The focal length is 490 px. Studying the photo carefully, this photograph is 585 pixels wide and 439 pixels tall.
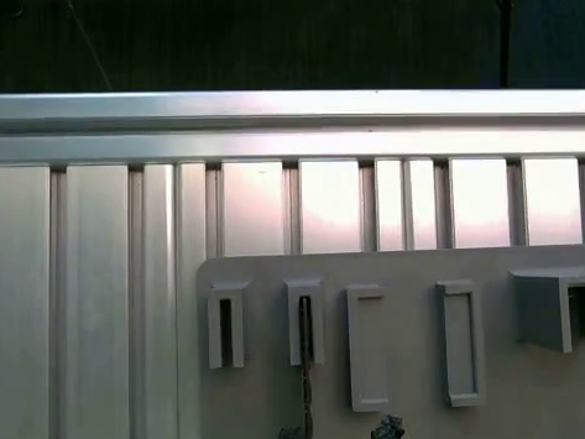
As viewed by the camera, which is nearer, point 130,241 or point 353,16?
point 130,241

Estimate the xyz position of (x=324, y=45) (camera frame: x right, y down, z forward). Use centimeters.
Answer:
(7.0, -38.0, 107.9)

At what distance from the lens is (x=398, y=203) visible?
0.256 meters

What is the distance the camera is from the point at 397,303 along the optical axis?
0.797 feet

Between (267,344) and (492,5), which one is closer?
(267,344)

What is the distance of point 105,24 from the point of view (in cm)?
106.6

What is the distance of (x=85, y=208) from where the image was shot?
250mm

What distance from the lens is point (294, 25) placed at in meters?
1.082

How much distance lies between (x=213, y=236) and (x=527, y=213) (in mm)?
165

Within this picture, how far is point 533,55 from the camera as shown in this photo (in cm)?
109.4

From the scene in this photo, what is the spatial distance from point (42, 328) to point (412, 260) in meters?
0.188

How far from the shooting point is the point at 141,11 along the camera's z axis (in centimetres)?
107.2

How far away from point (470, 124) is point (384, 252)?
0.280 feet

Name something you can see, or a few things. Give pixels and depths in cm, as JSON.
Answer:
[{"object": "grey holder", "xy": [259, 428], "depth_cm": 23.6}]

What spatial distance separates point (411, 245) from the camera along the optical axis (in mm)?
253

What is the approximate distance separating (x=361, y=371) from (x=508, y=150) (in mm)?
140

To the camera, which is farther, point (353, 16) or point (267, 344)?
point (353, 16)

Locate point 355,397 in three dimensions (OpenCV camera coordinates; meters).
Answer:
(0.030, 0.084, 0.228)
